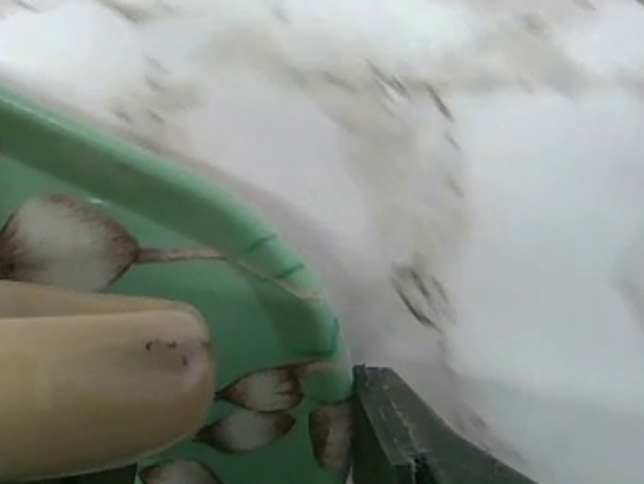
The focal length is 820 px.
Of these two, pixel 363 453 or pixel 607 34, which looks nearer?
pixel 363 453

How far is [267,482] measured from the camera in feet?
0.484

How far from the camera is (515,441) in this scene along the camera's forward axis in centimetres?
16.2

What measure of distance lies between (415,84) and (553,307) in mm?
50

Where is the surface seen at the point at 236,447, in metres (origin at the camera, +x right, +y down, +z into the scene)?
(-0.016, 0.037, 0.147)

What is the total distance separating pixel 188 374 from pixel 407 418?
0.117ft

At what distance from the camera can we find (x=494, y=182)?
0.521ft

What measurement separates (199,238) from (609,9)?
0.289ft

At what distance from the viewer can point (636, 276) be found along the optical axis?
0.161 meters

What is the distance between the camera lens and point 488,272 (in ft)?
0.524

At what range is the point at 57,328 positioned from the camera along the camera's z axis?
0.277 ft

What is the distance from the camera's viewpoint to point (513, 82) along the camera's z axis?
0.158m

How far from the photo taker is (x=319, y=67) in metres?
0.156

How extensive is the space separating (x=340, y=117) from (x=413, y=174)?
17mm

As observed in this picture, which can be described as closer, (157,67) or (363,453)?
(363,453)

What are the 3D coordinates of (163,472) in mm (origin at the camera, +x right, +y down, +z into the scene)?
(-29, 42, 148)

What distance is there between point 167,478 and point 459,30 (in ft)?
0.326

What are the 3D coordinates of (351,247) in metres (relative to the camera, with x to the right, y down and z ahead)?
(0.005, 0.001, 0.158)

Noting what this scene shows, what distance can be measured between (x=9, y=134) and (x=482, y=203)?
0.288 feet

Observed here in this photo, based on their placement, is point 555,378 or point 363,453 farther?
point 555,378

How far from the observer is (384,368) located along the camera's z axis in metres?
0.145
